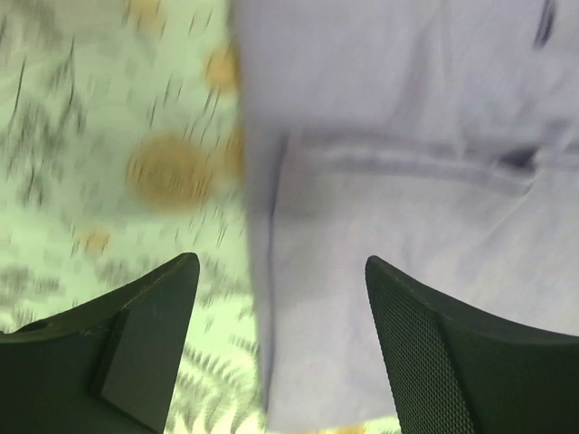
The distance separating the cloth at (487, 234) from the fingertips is 5.6 inches.
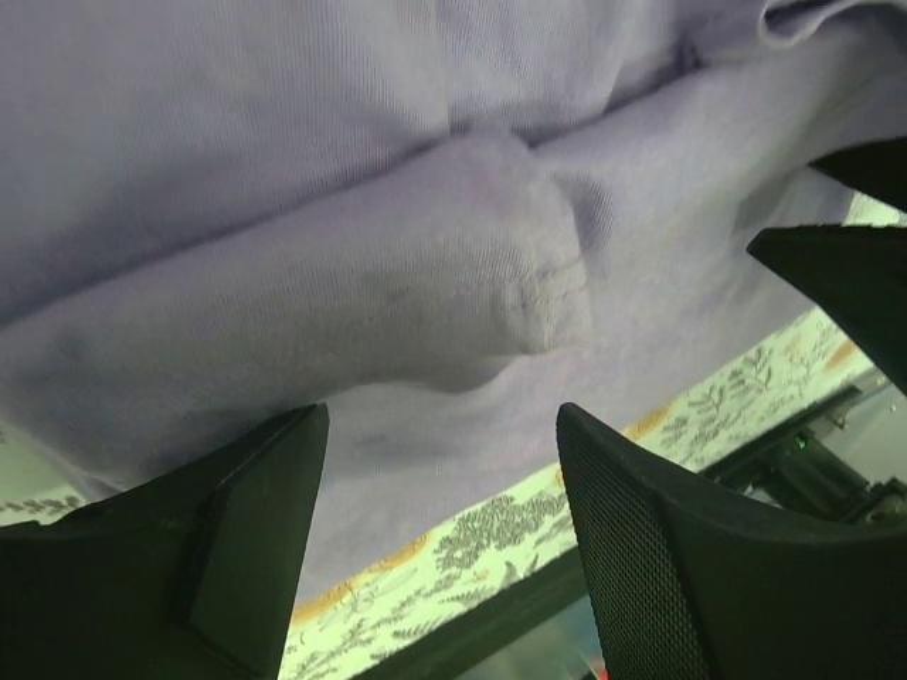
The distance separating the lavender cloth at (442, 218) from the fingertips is 2.3 inches.
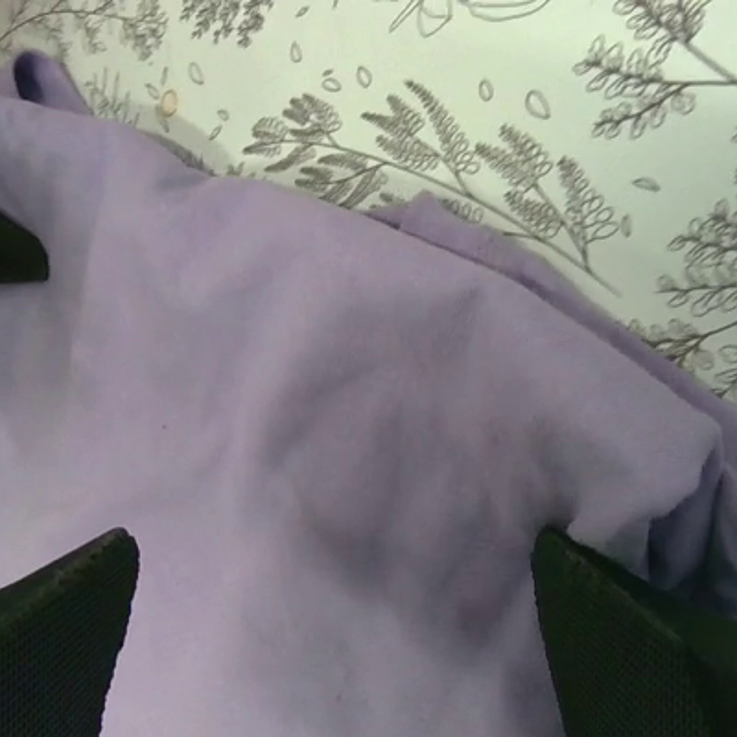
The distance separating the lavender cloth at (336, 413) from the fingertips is 1.5 inches.
